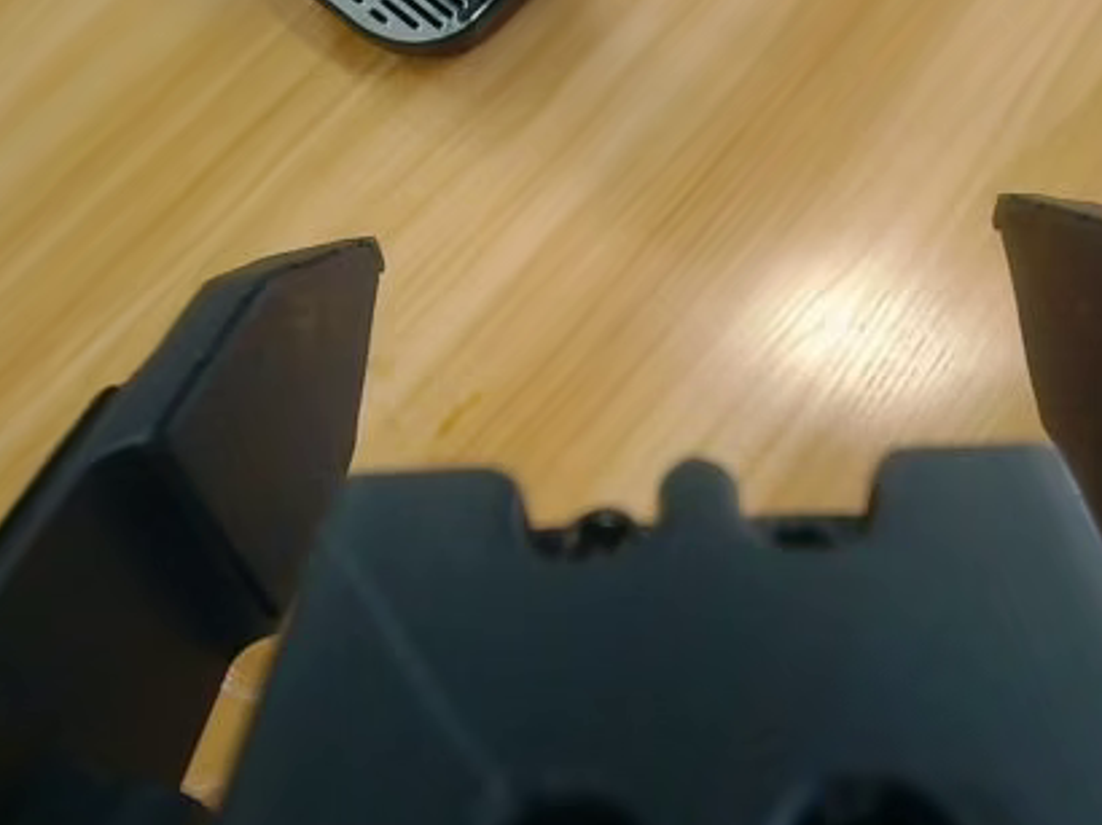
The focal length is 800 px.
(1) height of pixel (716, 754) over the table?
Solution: 25.7 cm
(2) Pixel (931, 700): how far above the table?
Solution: 25.7 cm
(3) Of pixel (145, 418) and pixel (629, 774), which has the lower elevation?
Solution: pixel (145, 418)
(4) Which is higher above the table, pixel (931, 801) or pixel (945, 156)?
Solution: pixel (931, 801)
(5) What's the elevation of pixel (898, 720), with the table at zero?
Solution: 25.8 cm
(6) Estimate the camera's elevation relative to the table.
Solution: 30.2 cm
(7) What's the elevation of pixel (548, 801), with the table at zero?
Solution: 25.6 cm
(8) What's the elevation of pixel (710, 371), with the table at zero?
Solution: 0.0 cm
